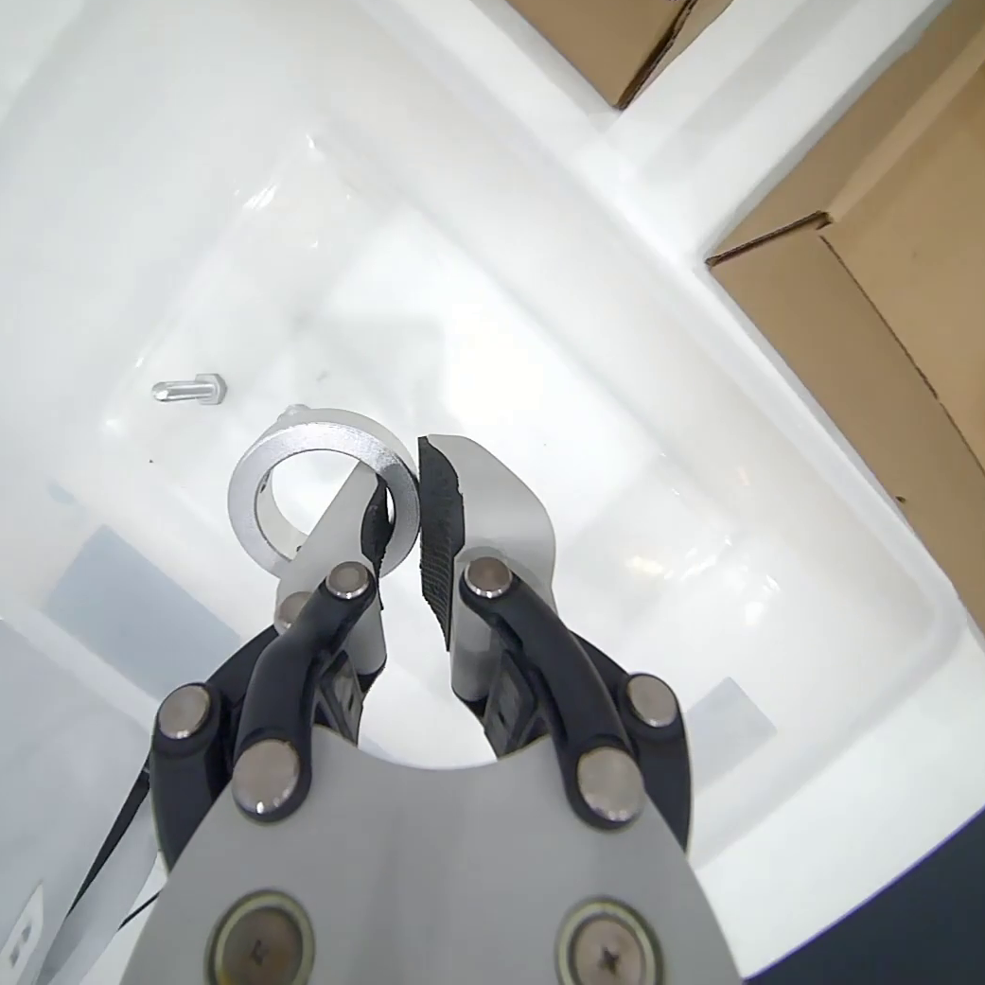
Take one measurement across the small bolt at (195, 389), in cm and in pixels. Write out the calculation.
Real size ≈ 3.1 cm
Edge pixels: (151, 389), (226, 389)
Size in pixels = 226 − 151 = 75 px
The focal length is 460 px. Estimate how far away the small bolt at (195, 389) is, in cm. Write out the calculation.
Depth = focal length × real size / size in pixels = 460 × 3.1 / 75 = 19.0 cm
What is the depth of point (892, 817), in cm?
25.9
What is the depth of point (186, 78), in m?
0.178
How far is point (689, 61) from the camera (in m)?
0.176
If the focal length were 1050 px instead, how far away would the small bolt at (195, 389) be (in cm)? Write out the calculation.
Depth = focal length × real size / size in pixels = 1050 × 3.1 / 75 = 43.4 cm
